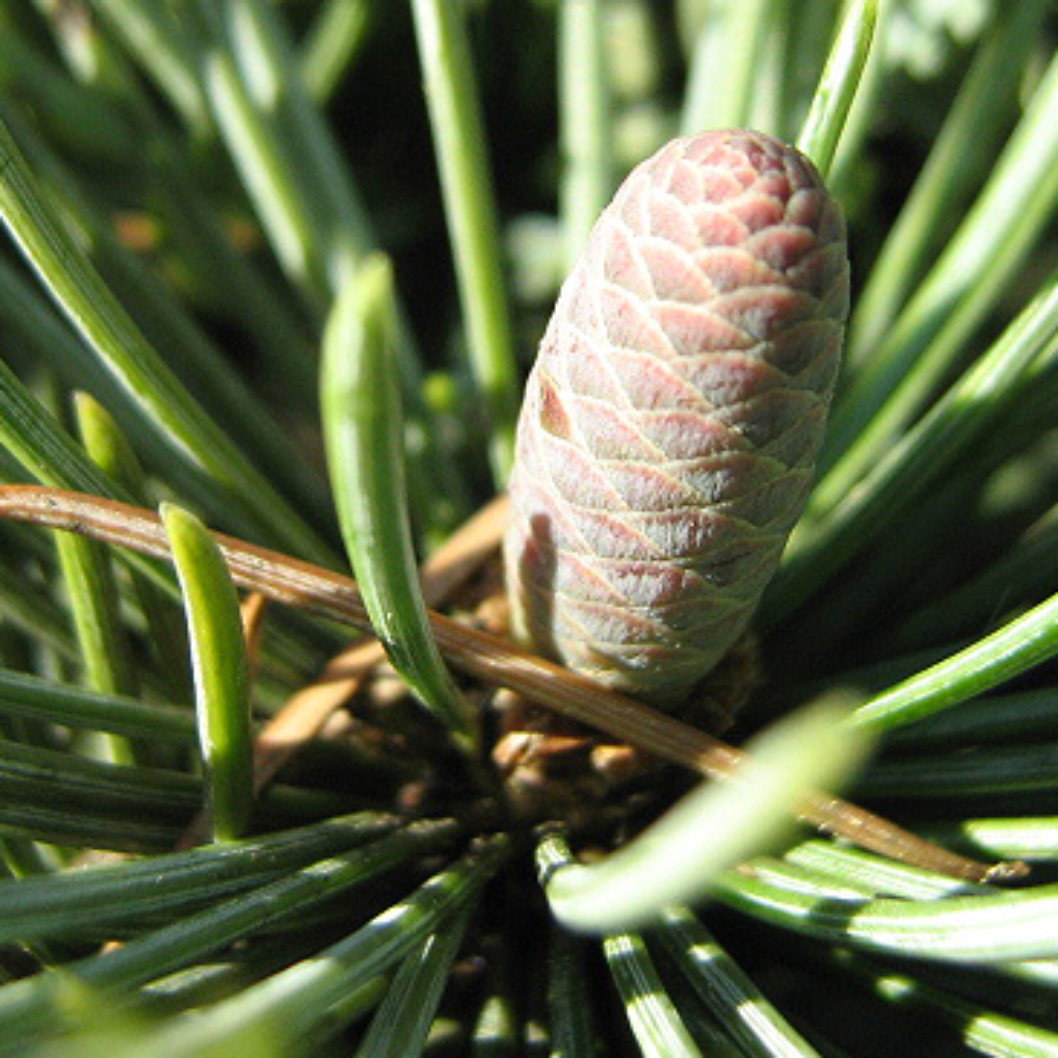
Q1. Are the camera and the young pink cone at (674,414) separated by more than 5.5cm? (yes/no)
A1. no

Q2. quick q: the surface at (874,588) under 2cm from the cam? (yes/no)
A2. no

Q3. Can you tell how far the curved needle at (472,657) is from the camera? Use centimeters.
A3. 4.9cm

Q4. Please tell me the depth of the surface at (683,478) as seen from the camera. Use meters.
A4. 0.044m

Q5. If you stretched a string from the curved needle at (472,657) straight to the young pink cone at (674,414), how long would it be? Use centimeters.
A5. 0.9cm

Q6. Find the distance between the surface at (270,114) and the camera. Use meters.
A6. 0.061m

